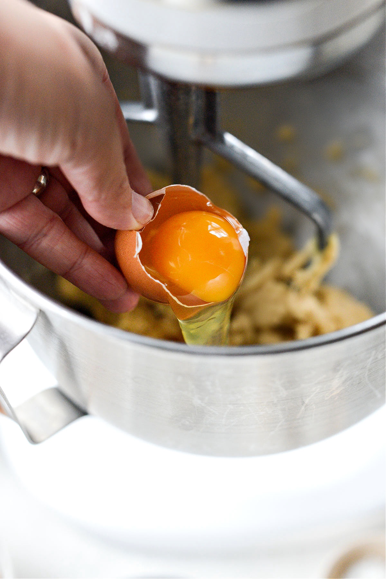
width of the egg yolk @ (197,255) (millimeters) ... 36
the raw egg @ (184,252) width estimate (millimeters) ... 47
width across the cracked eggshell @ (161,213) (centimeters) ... 4.2
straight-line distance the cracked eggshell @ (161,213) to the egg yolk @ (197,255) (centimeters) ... 2.2
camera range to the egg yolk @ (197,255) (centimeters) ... 28.6
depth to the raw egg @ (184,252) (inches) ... 11.3
